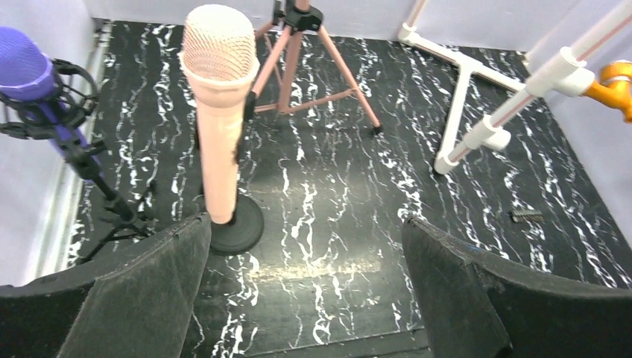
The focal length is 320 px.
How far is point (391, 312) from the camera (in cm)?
54.1
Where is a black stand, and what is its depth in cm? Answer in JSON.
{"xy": [36, 128], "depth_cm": 30.4}
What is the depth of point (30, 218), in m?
0.491
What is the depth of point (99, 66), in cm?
65.0
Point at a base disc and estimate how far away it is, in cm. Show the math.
Location: (235, 238)
Edges: (214, 254), (258, 207)
Size in the image = sqrt((258 - 214)^2 + (254 - 207)^2) = 64 px
Real size ≈ 10.7 cm
Distance from the camera = focal length * real size / size in the image = 320 * 10.7 / 64 = 53.5 cm
